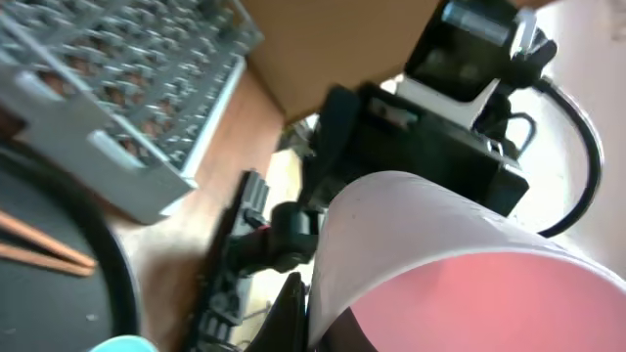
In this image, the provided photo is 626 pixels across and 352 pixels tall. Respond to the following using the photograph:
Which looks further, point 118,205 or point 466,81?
point 118,205

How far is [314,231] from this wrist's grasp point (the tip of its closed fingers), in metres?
0.34

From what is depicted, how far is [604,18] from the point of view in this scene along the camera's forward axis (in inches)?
86.16

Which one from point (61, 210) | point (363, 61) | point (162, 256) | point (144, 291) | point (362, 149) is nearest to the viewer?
point (362, 149)

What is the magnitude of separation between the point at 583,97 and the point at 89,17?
2.86 meters

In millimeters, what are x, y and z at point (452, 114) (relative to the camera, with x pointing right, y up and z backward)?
(87, 39, -199)

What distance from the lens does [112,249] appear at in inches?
13.46

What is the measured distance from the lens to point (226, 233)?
0.53m

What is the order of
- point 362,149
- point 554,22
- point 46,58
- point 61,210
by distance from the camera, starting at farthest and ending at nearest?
point 554,22, point 61,210, point 46,58, point 362,149

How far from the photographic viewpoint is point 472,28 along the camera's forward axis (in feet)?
0.50

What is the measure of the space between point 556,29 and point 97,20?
9.407 ft

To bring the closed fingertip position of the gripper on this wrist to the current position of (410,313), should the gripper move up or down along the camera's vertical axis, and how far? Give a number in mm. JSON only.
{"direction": "down", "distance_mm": 21}

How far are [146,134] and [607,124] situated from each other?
9.435ft

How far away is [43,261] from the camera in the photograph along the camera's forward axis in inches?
11.42

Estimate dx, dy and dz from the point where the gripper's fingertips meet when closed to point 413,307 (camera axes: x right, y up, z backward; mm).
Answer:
(41, -19, -32)

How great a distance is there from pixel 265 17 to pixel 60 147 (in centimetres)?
55.1

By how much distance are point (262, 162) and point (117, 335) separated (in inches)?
17.71

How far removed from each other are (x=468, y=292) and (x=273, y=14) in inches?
29.49

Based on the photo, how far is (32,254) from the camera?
286mm

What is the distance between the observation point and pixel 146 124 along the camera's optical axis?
45.1 cm

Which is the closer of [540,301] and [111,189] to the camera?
[540,301]

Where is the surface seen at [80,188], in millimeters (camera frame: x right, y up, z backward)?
(-258, -13, -349)

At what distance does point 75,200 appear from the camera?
32.8cm

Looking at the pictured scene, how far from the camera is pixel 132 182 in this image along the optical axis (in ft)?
1.16

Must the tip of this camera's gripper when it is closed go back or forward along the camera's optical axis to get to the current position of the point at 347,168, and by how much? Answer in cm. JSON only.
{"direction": "forward", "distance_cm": 11.9}

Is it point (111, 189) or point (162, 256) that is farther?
point (162, 256)

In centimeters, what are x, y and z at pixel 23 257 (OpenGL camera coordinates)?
(-25.7, -7.2, -27.9)
